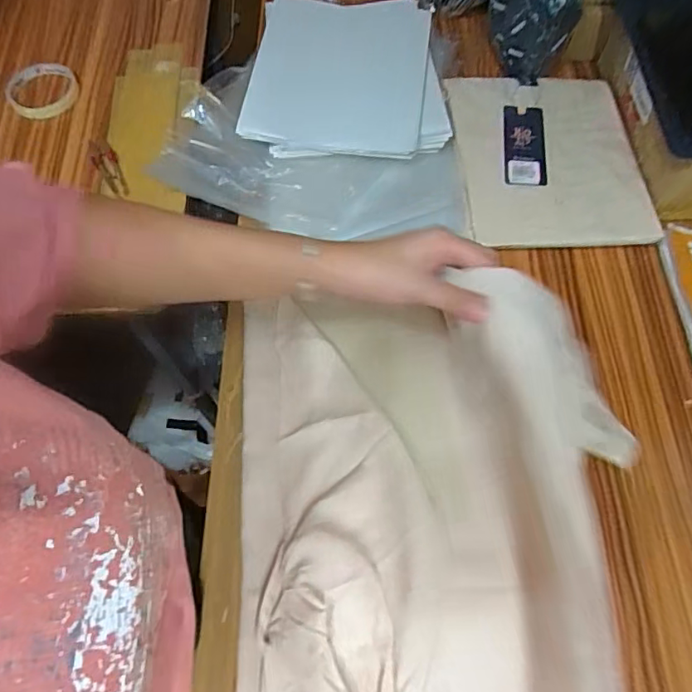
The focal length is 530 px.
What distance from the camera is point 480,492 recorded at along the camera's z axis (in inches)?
18.49

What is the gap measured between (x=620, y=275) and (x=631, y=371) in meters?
0.11

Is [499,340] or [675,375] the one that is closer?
[499,340]

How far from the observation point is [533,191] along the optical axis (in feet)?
1.98

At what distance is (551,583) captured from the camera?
0.43 m

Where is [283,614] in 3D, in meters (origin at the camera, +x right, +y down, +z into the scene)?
(-0.049, 0.211, 0.418)

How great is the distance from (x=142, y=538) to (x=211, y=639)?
0.24m

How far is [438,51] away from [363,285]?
53.4 centimetres

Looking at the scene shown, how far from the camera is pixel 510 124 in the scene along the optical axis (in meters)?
0.64

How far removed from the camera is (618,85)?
0.66 metres

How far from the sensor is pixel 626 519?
0.48 metres

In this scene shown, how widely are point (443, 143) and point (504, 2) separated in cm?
20.0

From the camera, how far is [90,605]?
0.681ft

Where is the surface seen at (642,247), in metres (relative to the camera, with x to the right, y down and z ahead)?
(0.327, -0.109, 0.586)

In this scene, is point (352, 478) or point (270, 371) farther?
point (270, 371)

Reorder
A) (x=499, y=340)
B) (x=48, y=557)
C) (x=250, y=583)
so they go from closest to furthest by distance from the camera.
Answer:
(x=48, y=557) < (x=499, y=340) < (x=250, y=583)

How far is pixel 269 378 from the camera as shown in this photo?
52.2 cm

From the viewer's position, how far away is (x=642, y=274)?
58.2cm

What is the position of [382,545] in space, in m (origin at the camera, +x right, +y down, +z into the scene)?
(0.031, 0.171, 0.455)

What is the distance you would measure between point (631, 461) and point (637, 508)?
0.04 meters

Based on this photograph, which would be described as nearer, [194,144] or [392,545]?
[392,545]

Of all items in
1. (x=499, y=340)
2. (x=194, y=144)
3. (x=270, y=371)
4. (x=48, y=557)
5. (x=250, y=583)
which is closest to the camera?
(x=48, y=557)

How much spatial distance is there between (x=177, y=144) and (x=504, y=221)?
14.98 inches
